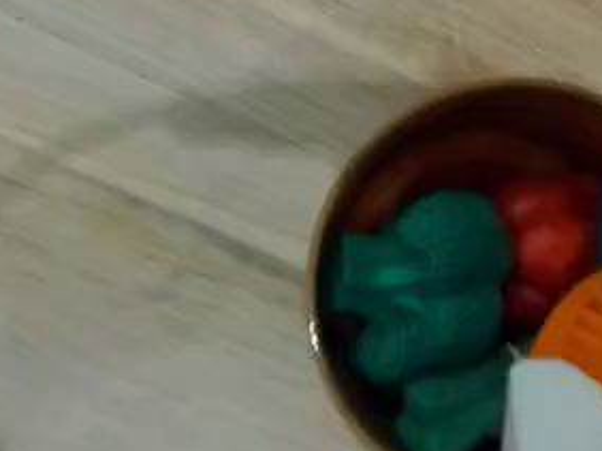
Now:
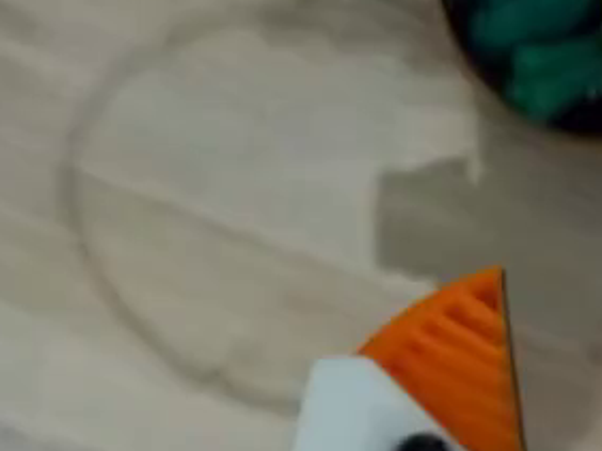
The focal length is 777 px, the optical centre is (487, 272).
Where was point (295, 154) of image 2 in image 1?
[157, 442]
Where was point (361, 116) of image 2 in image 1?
[239, 398]
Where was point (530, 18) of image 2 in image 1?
[425, 348]
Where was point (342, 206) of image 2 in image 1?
out of view
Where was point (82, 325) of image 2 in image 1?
out of view
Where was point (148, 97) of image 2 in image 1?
out of view
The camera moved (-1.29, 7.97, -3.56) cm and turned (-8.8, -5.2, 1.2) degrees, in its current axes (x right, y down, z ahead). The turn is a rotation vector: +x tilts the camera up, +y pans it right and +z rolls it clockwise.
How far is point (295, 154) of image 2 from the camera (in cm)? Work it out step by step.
Same point in image 1: (157, 442)
Lens distortion: small
With the camera's turn undone = (157, 442) rotated by (8.8, 5.2, -1.2) degrees = (246, 322)
Parallax in y = 322 - 154 = 168 px
Pixels from centre = 322 - 272 = 50 px
Depth = (focal length * move down - pixels from centre * move ahead) / parallax = (777 * 7.97 - 50 * (-3.56)) / 168 = (6192.69 - (-178)) / 168 = 6370.69 / 168 = 37.9 cm
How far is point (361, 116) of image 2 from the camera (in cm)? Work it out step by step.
Same point in image 1: (239, 398)
Lens distortion: small
With the camera's turn undone = (239, 398) rotated by (8.8, 5.2, -1.2) degrees = (319, 280)
Parallax in y = 280 - 116 = 164 px
Pixels from centre = 280 - 272 = 8 px
Depth = (focal length * move down - pixels from centre * move ahead) / parallax = (777 * 7.97 - 8 * (-3.56)) / 164 = (6192.69 - (-28.48)) / 164 = 6221.17 / 164 = 37.9 cm
